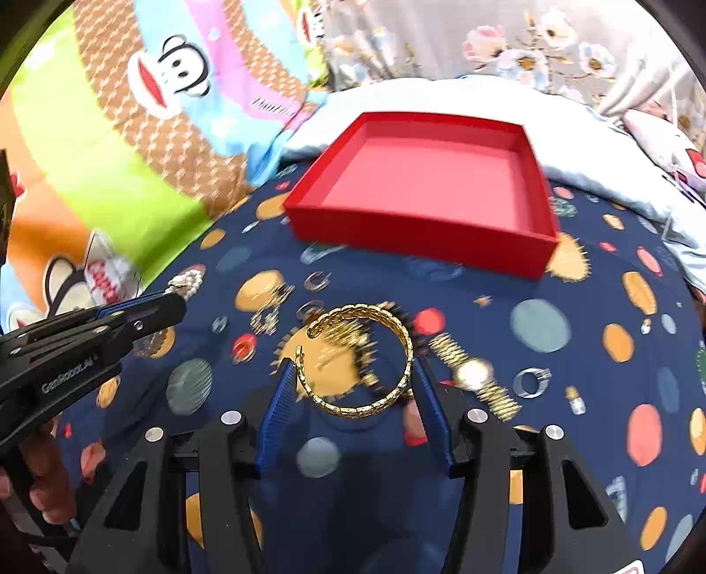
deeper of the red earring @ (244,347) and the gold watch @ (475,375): red earring
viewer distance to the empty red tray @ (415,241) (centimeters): 21.6
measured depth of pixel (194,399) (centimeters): 17.0
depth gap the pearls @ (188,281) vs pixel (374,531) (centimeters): 4.8
